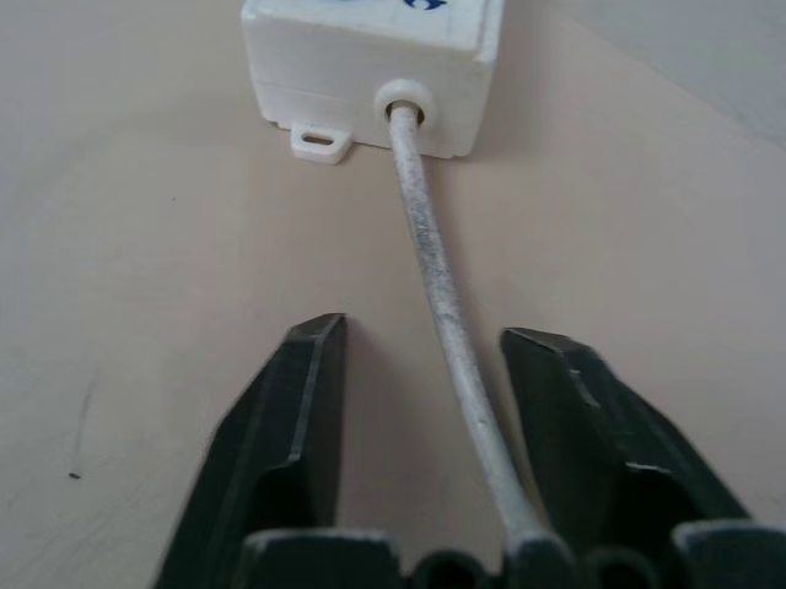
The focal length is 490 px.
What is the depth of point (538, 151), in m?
0.129
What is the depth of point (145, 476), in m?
0.091
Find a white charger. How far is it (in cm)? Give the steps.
Pixel: (332, 61)
Edge pixels: (253, 81), (490, 81)
Size in the image = 490 - 253 = 237 px
Real size ≈ 5.4 cm
Depth = focal length × real size / size in the image = 490 × 5.4 / 237 = 11.2 cm
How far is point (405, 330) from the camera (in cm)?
10.2
